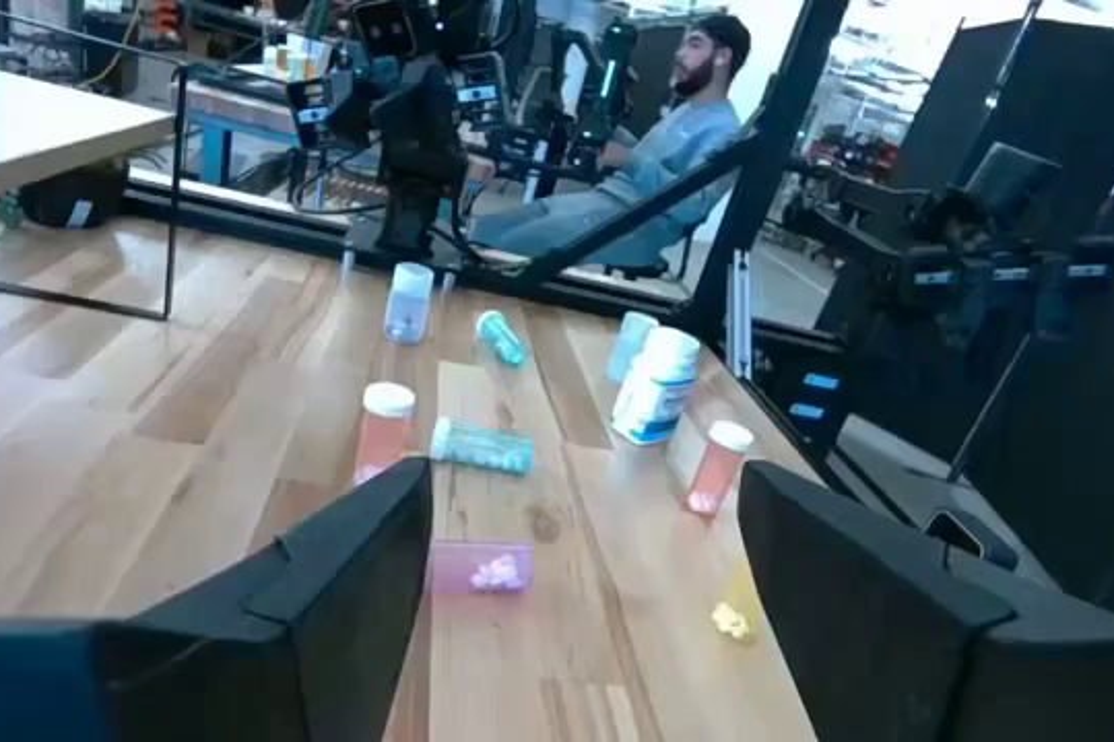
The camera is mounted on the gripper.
> Tell me the x, y and z of the white bottle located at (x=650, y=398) as seen from the camera, in cm, with x right, y down, z forward.
(8.4, 1.6, 50.1)
